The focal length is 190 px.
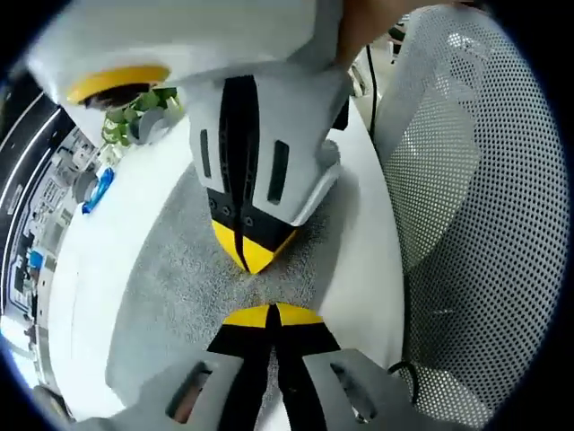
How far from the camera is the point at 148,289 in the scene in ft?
0.505

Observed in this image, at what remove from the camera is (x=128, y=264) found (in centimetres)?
19.0

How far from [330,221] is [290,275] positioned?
0.053m

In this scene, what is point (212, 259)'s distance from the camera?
0.506 ft

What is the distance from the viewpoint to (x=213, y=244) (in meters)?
0.163

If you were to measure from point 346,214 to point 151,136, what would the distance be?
511mm

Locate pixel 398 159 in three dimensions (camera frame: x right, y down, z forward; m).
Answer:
(0.116, -0.058, 0.153)

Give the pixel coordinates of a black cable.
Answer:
(375, 93)

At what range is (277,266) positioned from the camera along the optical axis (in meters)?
0.141

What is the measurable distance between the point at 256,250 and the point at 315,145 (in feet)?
0.228

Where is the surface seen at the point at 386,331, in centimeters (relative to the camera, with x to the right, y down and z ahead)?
(7.0, 7.5, 9.4)

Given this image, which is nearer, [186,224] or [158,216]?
[186,224]

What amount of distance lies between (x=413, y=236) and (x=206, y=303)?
173 mm

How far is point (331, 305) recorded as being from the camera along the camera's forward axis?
11.5 cm

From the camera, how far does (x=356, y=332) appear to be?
0.329ft

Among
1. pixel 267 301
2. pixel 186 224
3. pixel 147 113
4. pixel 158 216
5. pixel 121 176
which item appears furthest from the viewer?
pixel 121 176

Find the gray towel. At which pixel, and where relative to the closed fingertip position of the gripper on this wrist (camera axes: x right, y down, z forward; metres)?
[171, 296], offset (-0.097, 0.022, 0.019)

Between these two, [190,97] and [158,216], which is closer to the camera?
[190,97]

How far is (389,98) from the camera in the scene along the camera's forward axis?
154mm
